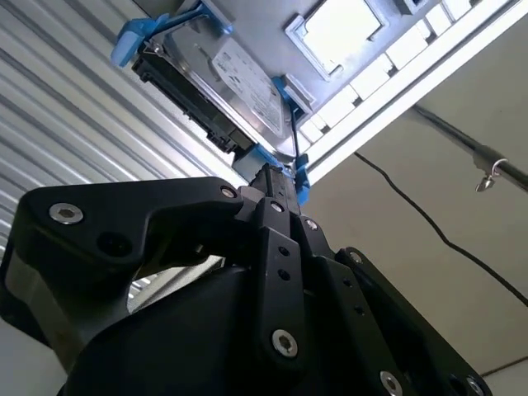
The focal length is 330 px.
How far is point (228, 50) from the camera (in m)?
0.228
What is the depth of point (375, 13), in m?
0.260
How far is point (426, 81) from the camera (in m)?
0.301
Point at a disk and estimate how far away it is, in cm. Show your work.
Location: (219, 73)
Edges: (173, 28), (279, 156)
Size in pixels = sqrt((279 - 173)**2 + (156 - 28)**2) = 166 px
Real size ~ 8.8 cm
Depth = focal length * real size / size in pixels = 330 * 8.8 / 166 = 17.5 cm
